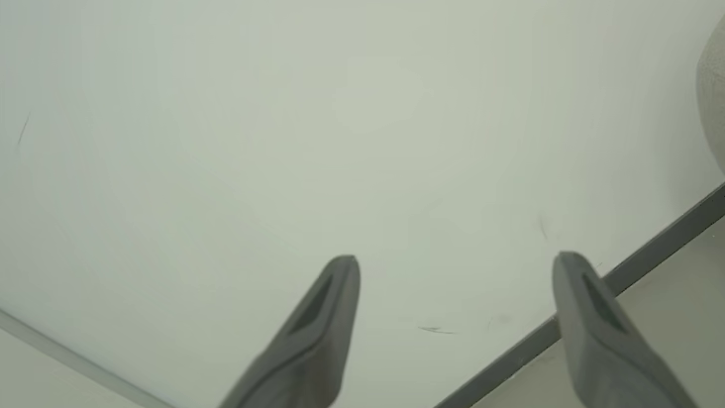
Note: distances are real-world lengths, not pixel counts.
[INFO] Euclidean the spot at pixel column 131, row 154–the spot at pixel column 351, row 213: 33.9 cm
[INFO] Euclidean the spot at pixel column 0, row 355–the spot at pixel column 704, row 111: 117.7 cm
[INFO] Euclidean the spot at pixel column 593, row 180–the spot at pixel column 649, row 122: 11.0 cm
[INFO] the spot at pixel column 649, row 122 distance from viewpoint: 68.9 cm
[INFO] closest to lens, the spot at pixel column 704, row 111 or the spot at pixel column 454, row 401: The spot at pixel column 704, row 111
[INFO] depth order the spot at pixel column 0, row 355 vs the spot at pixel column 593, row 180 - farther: The spot at pixel column 0, row 355
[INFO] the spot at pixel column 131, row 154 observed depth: 81.6 cm
